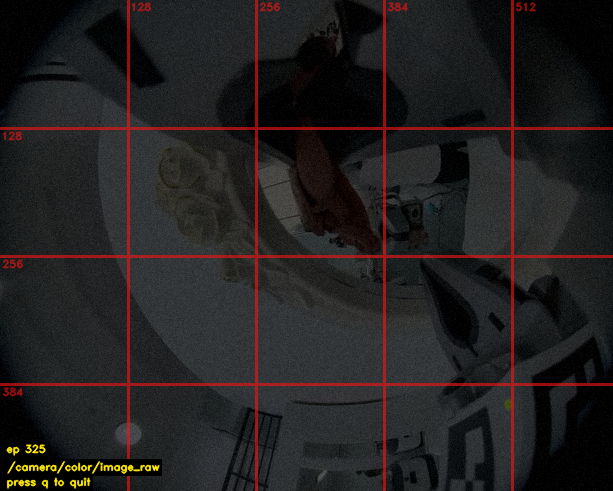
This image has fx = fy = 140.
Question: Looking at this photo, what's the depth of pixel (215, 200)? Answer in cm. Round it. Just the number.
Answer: 11

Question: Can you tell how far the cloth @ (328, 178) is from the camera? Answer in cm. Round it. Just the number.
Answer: 9

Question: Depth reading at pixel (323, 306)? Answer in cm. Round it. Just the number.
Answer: 16

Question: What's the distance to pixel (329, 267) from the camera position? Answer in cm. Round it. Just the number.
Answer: 19

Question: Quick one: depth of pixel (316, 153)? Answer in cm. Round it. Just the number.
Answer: 8

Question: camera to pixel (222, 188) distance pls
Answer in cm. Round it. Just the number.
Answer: 11

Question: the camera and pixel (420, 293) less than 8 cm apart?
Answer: No.

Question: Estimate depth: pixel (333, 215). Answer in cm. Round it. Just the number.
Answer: 10

